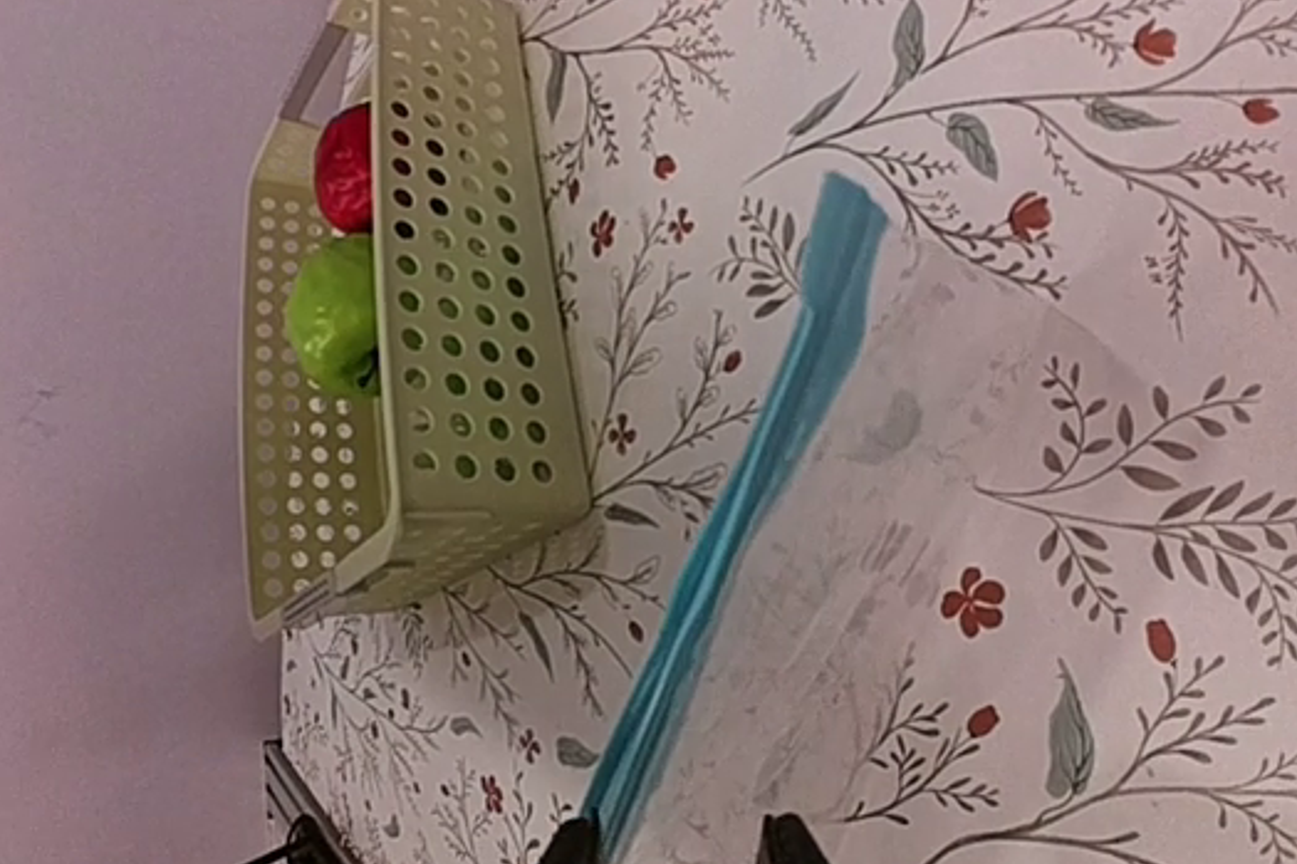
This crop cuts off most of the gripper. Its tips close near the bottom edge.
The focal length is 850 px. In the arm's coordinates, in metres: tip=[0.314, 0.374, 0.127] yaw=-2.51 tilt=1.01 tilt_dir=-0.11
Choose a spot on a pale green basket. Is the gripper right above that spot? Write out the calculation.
Pale green basket: at (456, 283)
Spot straight below the gripper: (1076, 697)
Gap right in the picture ≈ -0.190 m
Gap up in the picture ≈ 0.135 m
Picture right, in the arm's axes = (cos(yaw), sin(yaw)) = (cos(-2.51), sin(-2.51)) = (-0.807, -0.590)
Picture up, in the arm's axes = (-sin(yaw), cos(yaw)) = (0.590, -0.807)
Move = gap right × picture right + gap up × picture up = -0.190 × (-0.807, -0.590) + 0.135 × (0.590, -0.807) = (0.233, 0.003) m
Goal = tip + move = (0.314, 0.374) + (0.233, 0.003) = (0.547, 0.377) m
Length of the move = √(0.233² + 0.003²) = 0.233 m
Lined up (within 0.02 m)? 0.233 ≥ 0.02, so no
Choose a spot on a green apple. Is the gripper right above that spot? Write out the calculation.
Green apple: at (330, 320)
Spot straight below the gripper: (1076, 697)
Gap right in the picture ≈ -0.280 m
Gap up in the picture ≈ 0.142 m
Picture right, in the arm's axes = (cos(yaw), sin(yaw)) = (cos(-2.51), sin(-2.51)) = (-0.807, -0.590)
Picture up, in the arm's axes = (-sin(yaw), cos(yaw)) = (0.590, -0.807)
Move = gap right × picture right + gap up × picture up = -0.280 × (-0.807, -0.590) + 0.142 × (0.590, -0.807) = (0.310, 0.051) m
Goal = tip + move = (0.314, 0.374) + (0.310, 0.051) = (0.624, 0.425) m
Length of the move = √(0.310² + 0.051²) = 0.314 m
Lined up (within 0.02 m)? 0.314 ≥ 0.02, so no
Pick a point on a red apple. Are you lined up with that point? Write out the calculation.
Red apple: at (342, 174)
Spot straight below the gripper: (1076, 697)
Gap right in the picture ≈ -0.295 m
Gap up in the picture ≈ 0.221 m
Picture right, in the arm's axes = (cos(yaw), sin(yaw)) = (cos(-2.51), sin(-2.51)) = (-0.807, -0.590)
Picture up, in the arm's axes = (-sin(yaw), cos(yaw)) = (0.590, -0.807)
Move = gap right × picture right + gap up × picture up = -0.295 × (-0.807, -0.590) + 0.221 × (0.590, -0.807) = (0.368, -0.004) m
Goal = tip + move = (0.314, 0.374) + (0.368, -0.004) = (0.682, 0.370) m
Length of the move = √(0.368² + (-0.004)²) = 0.368 m
Lined up (within 0.02 m)? 0.368 ≥ 0.02, so no
